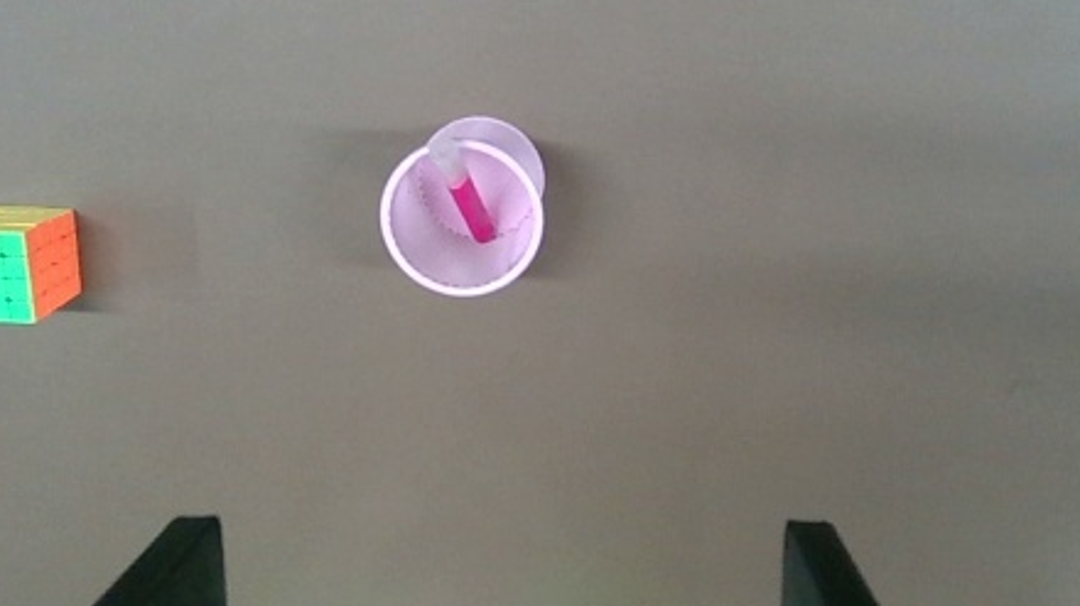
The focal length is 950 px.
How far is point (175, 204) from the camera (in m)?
0.636
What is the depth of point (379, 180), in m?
0.628
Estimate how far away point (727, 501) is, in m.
0.681
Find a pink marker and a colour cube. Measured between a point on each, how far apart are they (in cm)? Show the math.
Pink marker: pixel (445, 153), depth ~ 50.9 cm
Colour cube: pixel (8, 256), depth ~ 59.2 cm
Difference across the image ~ 29.1 cm
Depth difference = 59.2 - 50.9 = 8.3 cm
Straight-line distance = sqrt(difference across the image**2 + depth difference**2) = sqrt(29.1**2 + 8.3**2) = 30.3 cm
